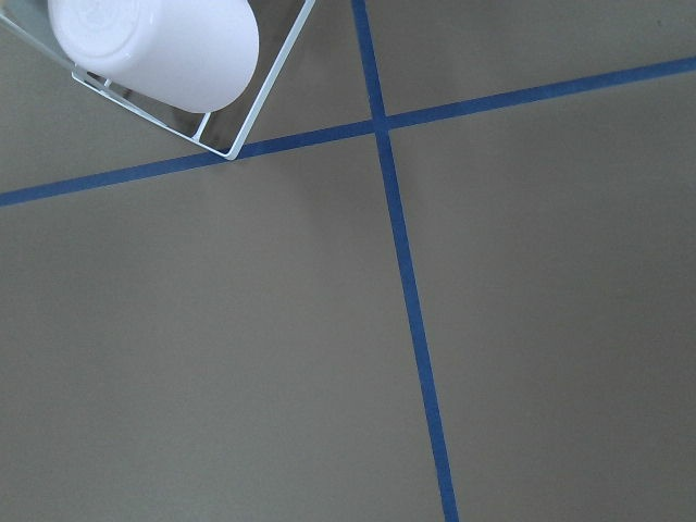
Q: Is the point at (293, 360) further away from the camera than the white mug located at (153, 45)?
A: yep
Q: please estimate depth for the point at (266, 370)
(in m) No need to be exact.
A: 0.38 m
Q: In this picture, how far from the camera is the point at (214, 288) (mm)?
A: 378 mm
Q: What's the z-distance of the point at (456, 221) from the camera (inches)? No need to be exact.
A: 14 in
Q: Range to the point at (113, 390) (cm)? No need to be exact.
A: 38 cm
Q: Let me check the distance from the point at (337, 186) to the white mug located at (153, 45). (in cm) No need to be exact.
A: 17 cm
